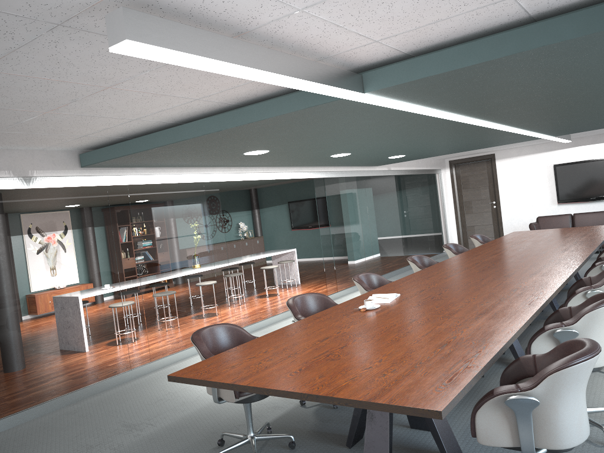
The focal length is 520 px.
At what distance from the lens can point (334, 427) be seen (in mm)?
3371

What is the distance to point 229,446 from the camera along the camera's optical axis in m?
3.06

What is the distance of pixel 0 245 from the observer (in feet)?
13.7

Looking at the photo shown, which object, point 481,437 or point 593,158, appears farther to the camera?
point 593,158

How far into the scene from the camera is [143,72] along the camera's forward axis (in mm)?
2605

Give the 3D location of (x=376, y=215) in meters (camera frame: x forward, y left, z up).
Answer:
(9.35, -1.32, 0.20)

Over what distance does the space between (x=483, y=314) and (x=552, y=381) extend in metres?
1.05

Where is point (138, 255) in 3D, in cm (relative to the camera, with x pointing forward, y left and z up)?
(522, 163, -29)

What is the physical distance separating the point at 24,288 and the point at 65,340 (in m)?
0.58

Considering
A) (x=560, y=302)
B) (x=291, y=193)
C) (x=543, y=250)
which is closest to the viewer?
(x=543, y=250)

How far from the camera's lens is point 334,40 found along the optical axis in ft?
8.12

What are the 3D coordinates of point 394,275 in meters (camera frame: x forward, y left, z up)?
(9.70, -1.71, -0.90)

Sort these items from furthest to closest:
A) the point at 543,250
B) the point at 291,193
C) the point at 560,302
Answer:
the point at 291,193
the point at 560,302
the point at 543,250

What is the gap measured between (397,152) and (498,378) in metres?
3.77

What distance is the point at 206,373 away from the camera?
97.2 inches

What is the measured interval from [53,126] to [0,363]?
1.95 m

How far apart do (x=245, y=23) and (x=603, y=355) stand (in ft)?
8.06

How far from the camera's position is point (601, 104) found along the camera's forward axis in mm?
4699

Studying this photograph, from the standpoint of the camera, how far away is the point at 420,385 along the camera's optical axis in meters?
1.97

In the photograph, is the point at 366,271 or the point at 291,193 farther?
the point at 291,193

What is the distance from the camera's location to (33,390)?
4287 mm

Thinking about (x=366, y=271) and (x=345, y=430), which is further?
(x=366, y=271)

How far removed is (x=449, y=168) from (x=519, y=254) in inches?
279
